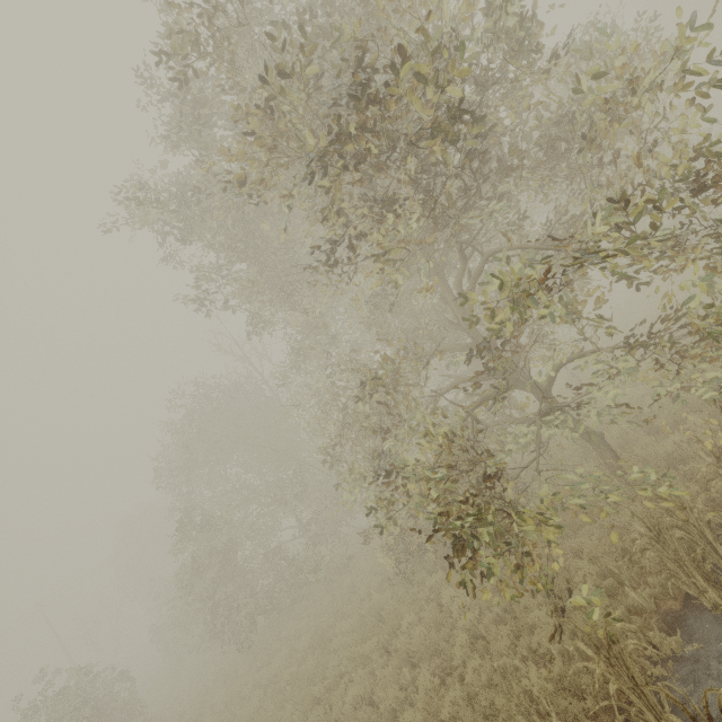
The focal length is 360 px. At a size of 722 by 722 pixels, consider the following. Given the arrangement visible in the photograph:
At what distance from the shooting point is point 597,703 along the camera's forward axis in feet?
16.6

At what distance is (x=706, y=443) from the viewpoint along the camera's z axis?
17.0 feet

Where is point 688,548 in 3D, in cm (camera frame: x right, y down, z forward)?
(543, 311, 598)

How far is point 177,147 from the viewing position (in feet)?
28.6

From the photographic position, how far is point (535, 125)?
4.23 metres

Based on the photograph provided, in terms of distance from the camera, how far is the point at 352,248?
5.22m

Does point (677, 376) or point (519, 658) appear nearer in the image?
point (677, 376)

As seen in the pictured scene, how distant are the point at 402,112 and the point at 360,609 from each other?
14191 mm

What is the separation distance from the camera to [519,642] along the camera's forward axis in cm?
671

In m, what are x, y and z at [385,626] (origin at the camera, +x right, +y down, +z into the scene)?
(0.67, 7.30, 9.92)

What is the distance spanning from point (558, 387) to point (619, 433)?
7628 millimetres

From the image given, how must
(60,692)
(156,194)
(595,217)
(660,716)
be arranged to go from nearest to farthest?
1. (595,217)
2. (660,716)
3. (156,194)
4. (60,692)

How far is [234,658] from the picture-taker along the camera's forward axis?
1762 cm

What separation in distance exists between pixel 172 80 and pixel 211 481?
61.8 ft

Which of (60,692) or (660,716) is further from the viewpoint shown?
(60,692)

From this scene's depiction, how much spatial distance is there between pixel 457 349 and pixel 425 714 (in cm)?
734

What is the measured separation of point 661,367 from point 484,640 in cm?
659

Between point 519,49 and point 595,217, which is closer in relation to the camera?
point 595,217

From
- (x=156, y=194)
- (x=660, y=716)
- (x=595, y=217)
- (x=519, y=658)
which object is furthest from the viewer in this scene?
(x=156, y=194)

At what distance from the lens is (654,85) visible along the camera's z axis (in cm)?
342

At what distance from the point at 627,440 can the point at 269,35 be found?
1152cm

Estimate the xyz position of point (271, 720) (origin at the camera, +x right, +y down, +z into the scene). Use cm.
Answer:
(-253, 1012, 1016)

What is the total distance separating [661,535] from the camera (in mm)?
5258
